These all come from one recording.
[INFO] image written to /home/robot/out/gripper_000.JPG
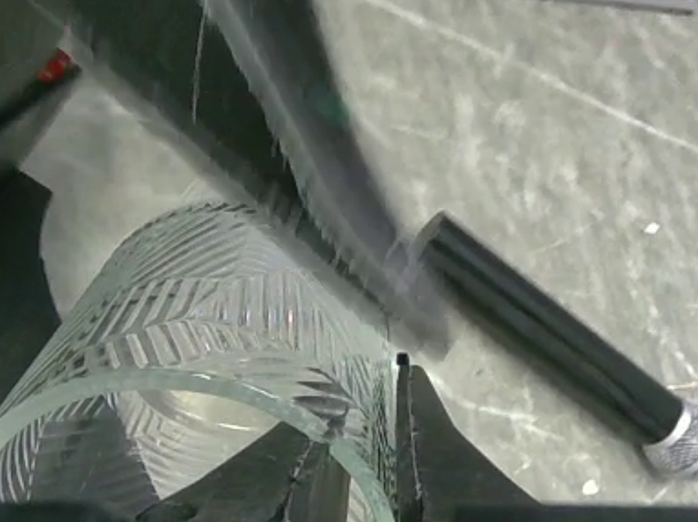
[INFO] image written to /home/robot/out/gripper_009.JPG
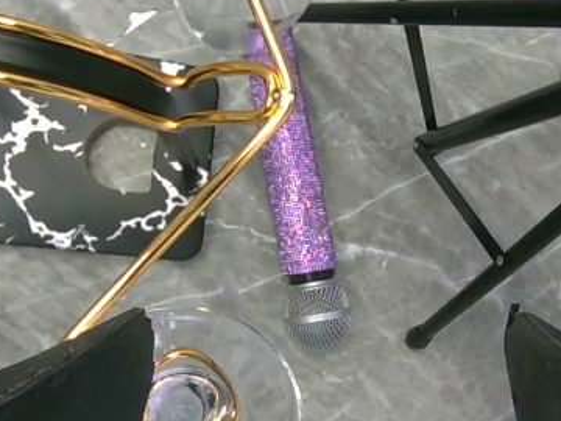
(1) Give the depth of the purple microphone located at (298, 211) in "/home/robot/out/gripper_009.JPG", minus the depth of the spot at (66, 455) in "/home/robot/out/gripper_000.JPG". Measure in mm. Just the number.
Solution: 302
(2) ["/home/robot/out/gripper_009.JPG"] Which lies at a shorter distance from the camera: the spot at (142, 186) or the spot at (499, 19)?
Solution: spot at (499, 19)
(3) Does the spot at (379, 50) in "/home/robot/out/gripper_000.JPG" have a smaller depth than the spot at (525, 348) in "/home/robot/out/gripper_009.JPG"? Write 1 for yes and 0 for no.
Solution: 0
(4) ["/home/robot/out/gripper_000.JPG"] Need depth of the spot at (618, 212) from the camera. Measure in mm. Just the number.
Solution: 478
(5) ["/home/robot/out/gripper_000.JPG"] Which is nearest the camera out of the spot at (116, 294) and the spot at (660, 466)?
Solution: spot at (116, 294)
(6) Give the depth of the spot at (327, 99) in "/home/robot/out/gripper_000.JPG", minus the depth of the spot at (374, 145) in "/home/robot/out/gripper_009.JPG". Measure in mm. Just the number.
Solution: -371
